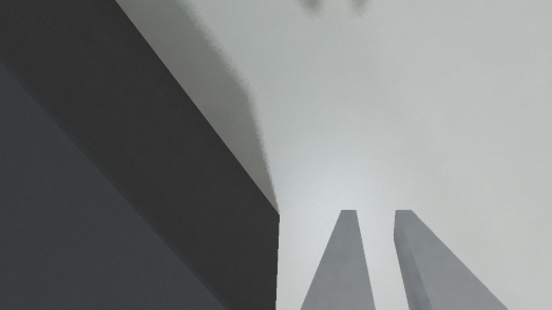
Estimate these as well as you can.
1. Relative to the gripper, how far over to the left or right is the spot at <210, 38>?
left: 2.2 inches
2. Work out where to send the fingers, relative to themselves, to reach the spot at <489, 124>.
right: 2.2 inches / up: 0.1 inches / forward: 2.7 inches
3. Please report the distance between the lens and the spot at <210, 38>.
around 7.1 inches
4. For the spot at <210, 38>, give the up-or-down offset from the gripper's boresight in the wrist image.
up: 1.6 inches
